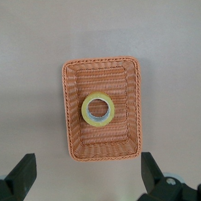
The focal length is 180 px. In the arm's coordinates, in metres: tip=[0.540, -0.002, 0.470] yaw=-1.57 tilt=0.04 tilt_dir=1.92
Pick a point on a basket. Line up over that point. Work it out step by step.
Basket: pixel (101, 60)
Spot straight below the gripper: (100, 90)
Offset right in the picture ≈ 0.005 m
Offset up in the picture ≈ 0.103 m
Picture right, in the arm's axes = (cos(yaw), sin(yaw)) = (cos(-1.57), sin(-1.57)) = (0.001, -1.000)
Picture up, in the arm's axes = (-sin(yaw), cos(yaw)) = (1.000, 0.001)
Move = offset right * picture right + offset up * picture up = 0.005 * (0.001, -1.000) + 0.103 * (1.000, 0.001) = (0.103, -0.005) m
New position = tip + move = (0.540, -0.002) + (0.103, -0.005) = (0.643, -0.007) m
Length of the move = sqrt(0.103^2 + (-0.005)^2) = 0.103 m
Lined up already (within 0.02 m)? 0.103 >= 0.02, so no
